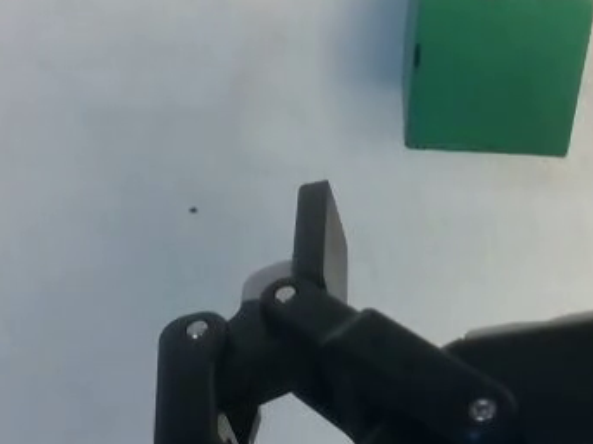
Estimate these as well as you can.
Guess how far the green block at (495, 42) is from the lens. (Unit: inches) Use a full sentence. The green block at (495, 42) has a depth from the camera of 11.5 in.
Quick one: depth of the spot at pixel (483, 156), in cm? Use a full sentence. The distance between the lens and the spot at pixel (483, 156) is 36.7 cm.
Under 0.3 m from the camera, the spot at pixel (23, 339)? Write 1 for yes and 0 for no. 0
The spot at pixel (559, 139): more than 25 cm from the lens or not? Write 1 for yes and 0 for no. 1
